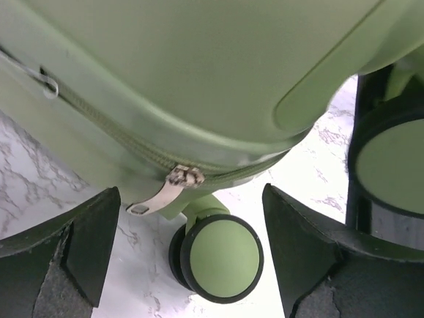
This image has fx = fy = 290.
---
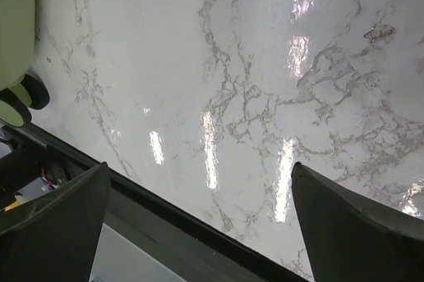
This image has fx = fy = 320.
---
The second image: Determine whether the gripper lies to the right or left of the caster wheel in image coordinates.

right

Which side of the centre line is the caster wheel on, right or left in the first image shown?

right

